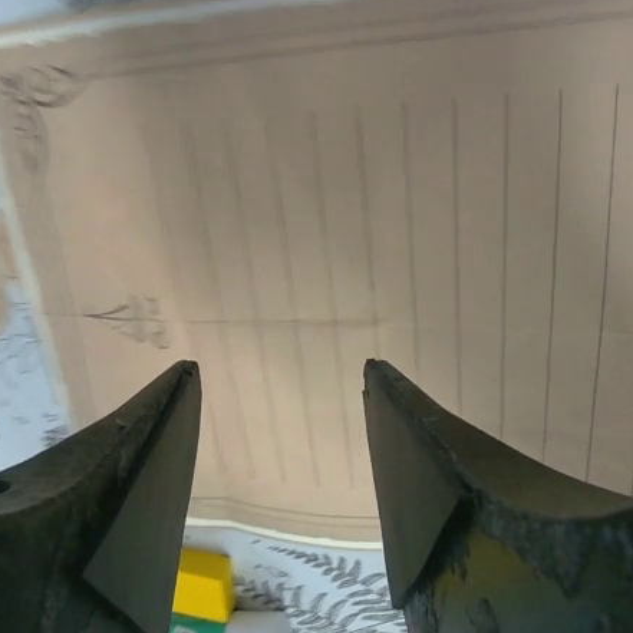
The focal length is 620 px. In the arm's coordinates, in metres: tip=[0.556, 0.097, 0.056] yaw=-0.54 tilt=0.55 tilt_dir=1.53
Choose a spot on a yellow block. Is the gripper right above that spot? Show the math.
Yellow block: pixel (204, 599)
Spot straight below the gripper: (323, 305)
Error right in the image ≈ -0.046 m
Error up in the image ≈ -0.130 m
Image right, in the arm's axes = (cos(yaw), sin(yaw)) = (cos(-0.54), sin(-0.54)) = (0.858, -0.514)
Image up, in the arm's axes = (-sin(yaw), cos(yaw)) = (0.514, 0.858)
Move = error right · image right + error up · image up = -0.046 · (0.858, -0.514) + (-0.130) · (0.514, 0.858) = (-0.106, -0.088) m
Target = tip + move = (0.556, 0.097) + (-0.106, -0.088) = (0.450, 0.009) m
Length of the move = √((-0.106)² + (-0.088)²) = 0.138 m
Lined up (within 0.02 m)? 0.138 ≥ 0.02, so no
